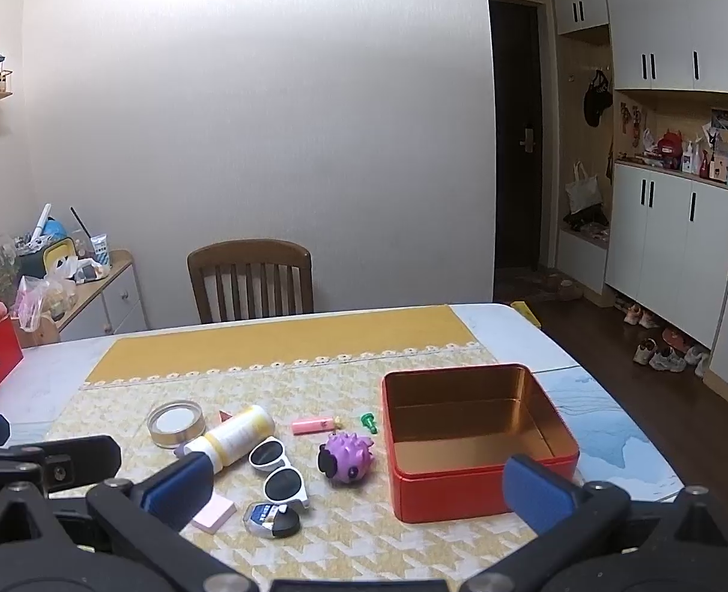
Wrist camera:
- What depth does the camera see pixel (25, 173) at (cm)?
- 117.0 centimetres
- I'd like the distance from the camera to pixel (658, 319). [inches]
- 89.4 inches
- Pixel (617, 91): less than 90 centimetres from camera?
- no
